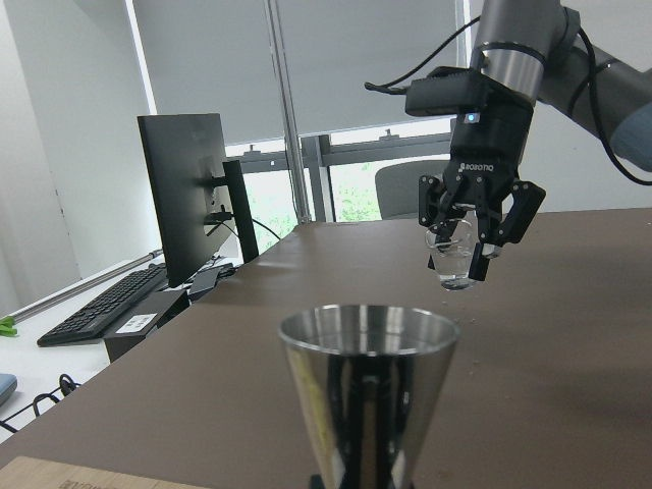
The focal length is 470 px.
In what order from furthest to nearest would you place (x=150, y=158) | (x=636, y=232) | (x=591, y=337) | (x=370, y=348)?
(x=636, y=232)
(x=150, y=158)
(x=591, y=337)
(x=370, y=348)

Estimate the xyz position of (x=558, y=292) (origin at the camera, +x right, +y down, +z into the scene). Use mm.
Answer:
(358, 71, 730)

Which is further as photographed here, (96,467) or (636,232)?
(636,232)

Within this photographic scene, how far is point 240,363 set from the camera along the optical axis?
2.114ft

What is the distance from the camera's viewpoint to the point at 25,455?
50.4 centimetres

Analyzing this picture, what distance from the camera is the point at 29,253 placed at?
2.185 meters

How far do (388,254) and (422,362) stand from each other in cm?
92.8

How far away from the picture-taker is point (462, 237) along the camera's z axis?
492 millimetres

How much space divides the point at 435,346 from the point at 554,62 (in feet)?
1.657

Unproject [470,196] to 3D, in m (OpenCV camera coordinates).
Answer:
(0.148, -0.053, 0.490)

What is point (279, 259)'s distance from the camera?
3.575 feet

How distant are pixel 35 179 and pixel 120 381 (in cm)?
182.1

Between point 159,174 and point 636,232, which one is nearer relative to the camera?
point 159,174

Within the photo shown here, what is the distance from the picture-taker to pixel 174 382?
2.028 feet

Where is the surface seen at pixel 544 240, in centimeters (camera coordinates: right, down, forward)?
(45.1, -1.3, 98.1)

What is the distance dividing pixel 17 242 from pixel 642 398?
245.0cm

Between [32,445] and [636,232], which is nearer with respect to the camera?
[32,445]

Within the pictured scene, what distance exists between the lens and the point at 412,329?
0.447ft

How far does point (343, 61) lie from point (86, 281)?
5.224ft

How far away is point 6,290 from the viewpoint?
2239mm

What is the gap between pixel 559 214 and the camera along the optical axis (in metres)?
1.164

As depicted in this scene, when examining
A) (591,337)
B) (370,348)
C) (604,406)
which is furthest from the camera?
(591,337)

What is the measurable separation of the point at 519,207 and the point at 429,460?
253mm
